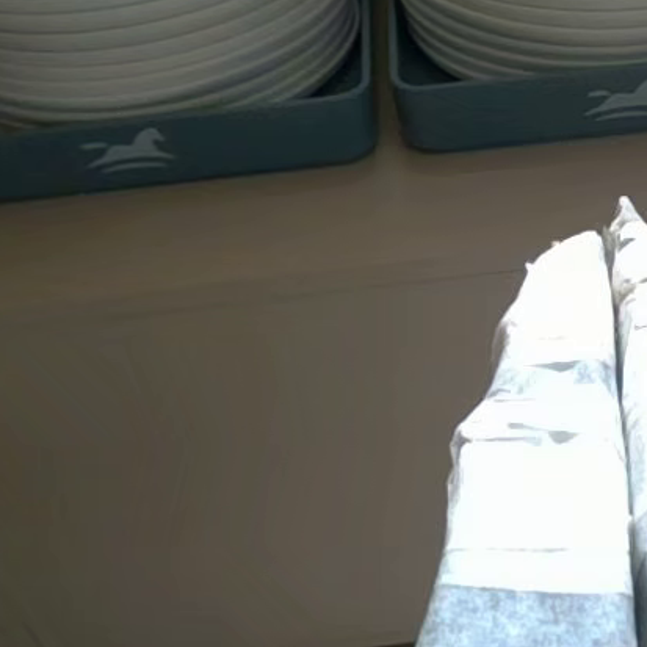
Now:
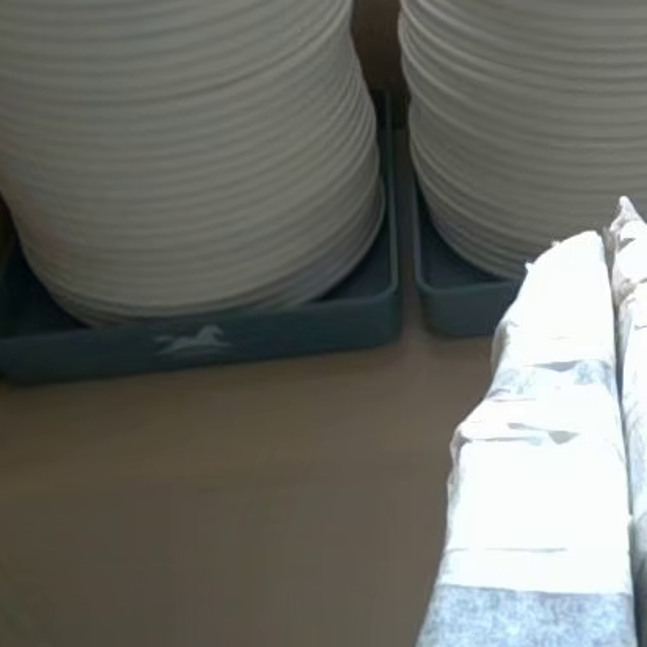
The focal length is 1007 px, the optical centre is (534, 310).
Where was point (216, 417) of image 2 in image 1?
[156, 236]
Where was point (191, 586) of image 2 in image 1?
[132, 445]
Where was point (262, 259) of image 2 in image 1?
[209, 51]
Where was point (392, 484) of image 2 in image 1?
[361, 312]
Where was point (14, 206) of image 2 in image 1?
out of view
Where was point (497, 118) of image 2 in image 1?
out of view
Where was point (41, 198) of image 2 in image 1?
out of view
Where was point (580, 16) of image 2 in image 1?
out of view
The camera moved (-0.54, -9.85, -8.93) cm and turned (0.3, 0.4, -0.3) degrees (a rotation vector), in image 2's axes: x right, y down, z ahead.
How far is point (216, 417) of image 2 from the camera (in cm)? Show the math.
Same point in image 1: (156, 236)
Lens distortion: small
Without the rotation = (156, 236) rotated by (-0.3, -0.4, 0.3) degrees = (148, 239)
Parallax in y = 239 - 417 = -178 px
Pixels from centre = 239 - 310 = -71 px
Depth = (focal length × move down - pixels from centre × move ahead) / parallax = (1007 × (-9.85) - (-71) × (-8.93)) / (-178) = (-9918.95 - 634.03) / (-178) = -10552.98 / (-178) = 59.3 cm
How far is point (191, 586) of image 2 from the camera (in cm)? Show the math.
Same point in image 1: (132, 445)
Lens distortion: small
Without the rotation = (132, 445) rotated by (-0.3, -0.4, 0.3) degrees = (123, 449)
Parallax in y = 449 - 586 = -137 px
Pixels from centre = 449 - 310 = 139 px
Depth = (focal length × move down - pixels from centre × move ahead) / parallax = (1007 × (-9.85) - 139 × (-8.93)) / (-137) = (-9918.95 - (-1241.27)) / (-137) = -8677.68 / (-137) = 63.3 cm
